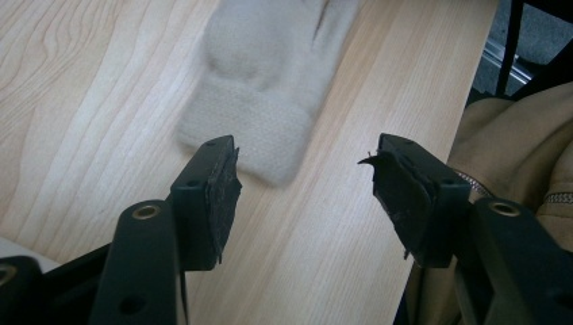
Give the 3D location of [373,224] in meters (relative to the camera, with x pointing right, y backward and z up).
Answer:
(0.059, -0.198, -0.041)

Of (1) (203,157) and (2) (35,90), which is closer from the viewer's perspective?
(1) (203,157)

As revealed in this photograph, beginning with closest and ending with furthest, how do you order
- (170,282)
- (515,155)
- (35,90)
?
(170,282), (35,90), (515,155)

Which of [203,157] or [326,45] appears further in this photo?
[326,45]

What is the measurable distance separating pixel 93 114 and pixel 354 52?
0.614 ft

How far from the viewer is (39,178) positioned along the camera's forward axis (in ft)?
0.56

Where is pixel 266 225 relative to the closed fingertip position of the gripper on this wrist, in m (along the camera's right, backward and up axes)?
(-0.022, -0.074, -0.038)

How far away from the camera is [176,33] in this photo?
0.676 feet

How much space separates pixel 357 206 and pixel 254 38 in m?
0.13

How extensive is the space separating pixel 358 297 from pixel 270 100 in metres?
0.14

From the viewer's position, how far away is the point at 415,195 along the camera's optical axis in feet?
0.27

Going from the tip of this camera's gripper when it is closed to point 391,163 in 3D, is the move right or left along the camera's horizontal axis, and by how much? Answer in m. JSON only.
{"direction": "right", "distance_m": 0.025}

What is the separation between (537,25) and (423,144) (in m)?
1.25

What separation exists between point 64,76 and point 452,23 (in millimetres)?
297

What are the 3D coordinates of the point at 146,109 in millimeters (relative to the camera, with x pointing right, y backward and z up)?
(-91, -190, 35)

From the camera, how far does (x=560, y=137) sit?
0.713 feet

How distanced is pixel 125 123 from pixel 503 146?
0.28m

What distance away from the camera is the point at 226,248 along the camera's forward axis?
0.18 meters

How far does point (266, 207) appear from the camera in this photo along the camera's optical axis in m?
0.19

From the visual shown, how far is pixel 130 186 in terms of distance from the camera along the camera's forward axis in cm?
17.7

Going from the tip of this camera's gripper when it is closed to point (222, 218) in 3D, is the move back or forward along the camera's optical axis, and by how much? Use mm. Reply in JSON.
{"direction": "back", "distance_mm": 22}

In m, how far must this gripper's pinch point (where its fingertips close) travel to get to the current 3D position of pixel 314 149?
0.09

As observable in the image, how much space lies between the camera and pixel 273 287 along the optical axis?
0.18m

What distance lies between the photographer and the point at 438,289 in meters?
0.22

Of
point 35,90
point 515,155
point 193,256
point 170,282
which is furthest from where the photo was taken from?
point 515,155

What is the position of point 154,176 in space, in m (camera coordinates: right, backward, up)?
(-0.081, -0.181, -0.009)
